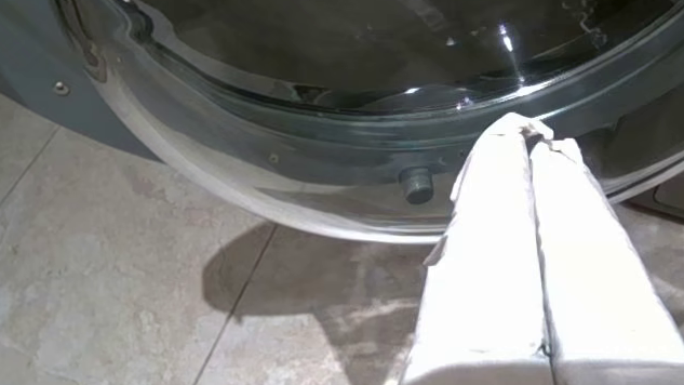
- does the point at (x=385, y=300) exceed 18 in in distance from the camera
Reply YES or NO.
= YES
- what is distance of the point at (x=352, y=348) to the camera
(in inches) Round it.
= 30
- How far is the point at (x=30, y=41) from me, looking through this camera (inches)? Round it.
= 14
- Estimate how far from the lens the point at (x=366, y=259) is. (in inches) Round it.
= 32
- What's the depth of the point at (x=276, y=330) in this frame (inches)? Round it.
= 31
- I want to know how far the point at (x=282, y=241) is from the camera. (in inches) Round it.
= 33
